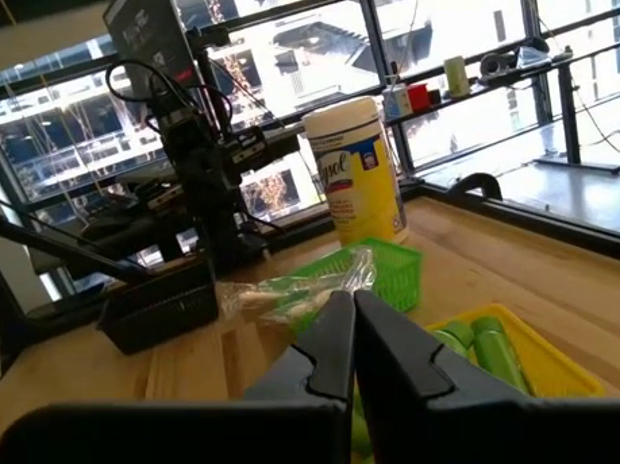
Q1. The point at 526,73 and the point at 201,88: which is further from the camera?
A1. the point at 526,73

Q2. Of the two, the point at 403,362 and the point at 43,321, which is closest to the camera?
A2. the point at 403,362

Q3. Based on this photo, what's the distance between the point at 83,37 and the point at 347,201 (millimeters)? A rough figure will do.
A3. 3078 mm

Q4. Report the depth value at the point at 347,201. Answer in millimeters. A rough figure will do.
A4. 600 mm

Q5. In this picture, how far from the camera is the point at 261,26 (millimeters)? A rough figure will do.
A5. 3377 mm

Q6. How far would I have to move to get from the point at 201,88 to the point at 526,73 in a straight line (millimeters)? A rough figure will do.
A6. 2194 mm

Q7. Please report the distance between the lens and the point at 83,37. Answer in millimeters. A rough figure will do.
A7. 2921 mm

